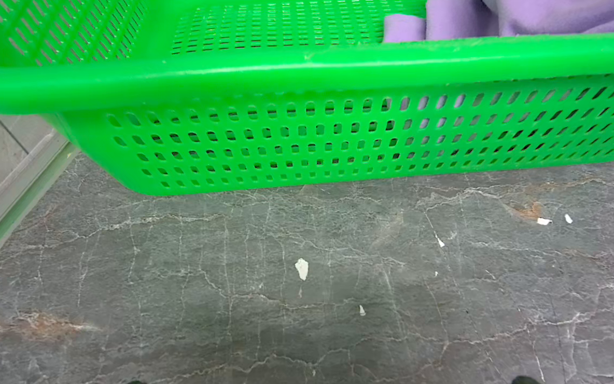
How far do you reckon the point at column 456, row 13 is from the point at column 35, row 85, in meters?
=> 0.250 m.
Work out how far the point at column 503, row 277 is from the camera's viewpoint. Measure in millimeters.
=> 167 mm.
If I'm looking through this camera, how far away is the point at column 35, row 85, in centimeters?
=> 10.2 cm.
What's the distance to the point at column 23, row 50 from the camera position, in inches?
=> 6.6 in.
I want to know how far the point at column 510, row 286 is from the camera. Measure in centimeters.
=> 16.4 cm.
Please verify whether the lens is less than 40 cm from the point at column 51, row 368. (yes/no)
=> Yes.
